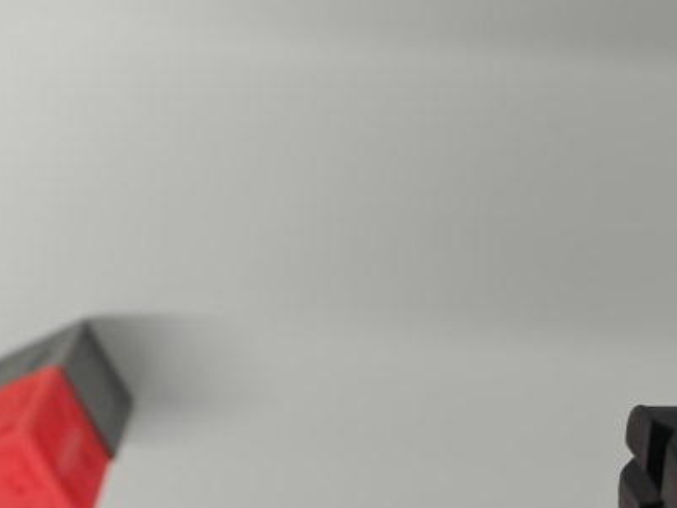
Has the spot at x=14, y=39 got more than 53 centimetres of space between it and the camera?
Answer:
no
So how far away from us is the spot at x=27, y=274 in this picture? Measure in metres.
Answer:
about 0.424 metres
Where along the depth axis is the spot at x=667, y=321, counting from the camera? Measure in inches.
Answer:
about 17.8 inches
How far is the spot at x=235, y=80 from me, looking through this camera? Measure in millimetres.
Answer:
about 400 millimetres
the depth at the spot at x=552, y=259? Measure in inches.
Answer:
about 17.2 inches
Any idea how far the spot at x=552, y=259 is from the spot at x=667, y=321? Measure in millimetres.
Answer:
about 70 millimetres
